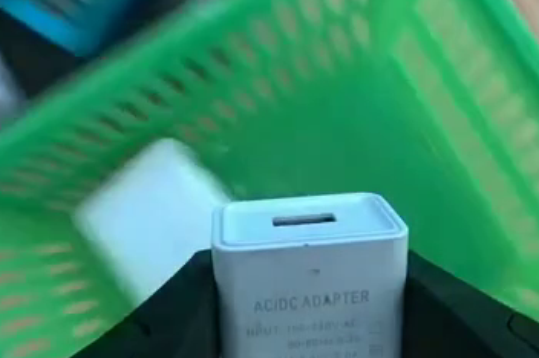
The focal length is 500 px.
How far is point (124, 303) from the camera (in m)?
0.169
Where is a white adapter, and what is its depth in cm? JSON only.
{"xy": [310, 251], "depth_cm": 8.4}
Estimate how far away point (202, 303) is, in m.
0.081
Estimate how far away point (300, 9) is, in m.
0.132
